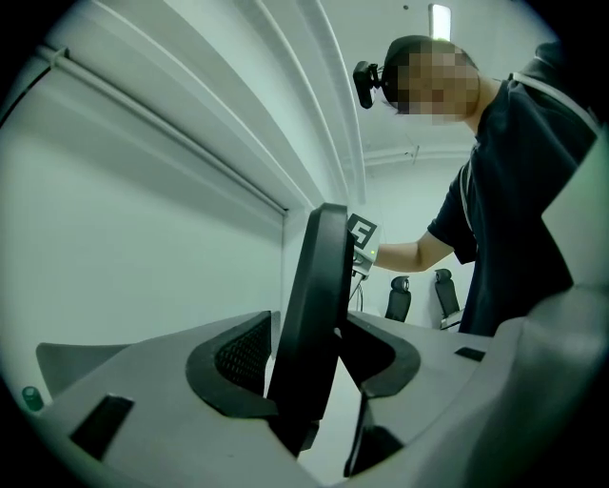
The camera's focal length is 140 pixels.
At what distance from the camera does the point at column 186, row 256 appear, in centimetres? 51.3 centimetres
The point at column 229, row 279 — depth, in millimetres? 704 millimetres
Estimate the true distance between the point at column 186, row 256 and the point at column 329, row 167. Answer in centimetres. 114.9 centimetres
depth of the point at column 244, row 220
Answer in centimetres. 85.7 centimetres
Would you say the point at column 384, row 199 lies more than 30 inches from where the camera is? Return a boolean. true
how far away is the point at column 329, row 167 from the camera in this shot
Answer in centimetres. 109.8 centimetres
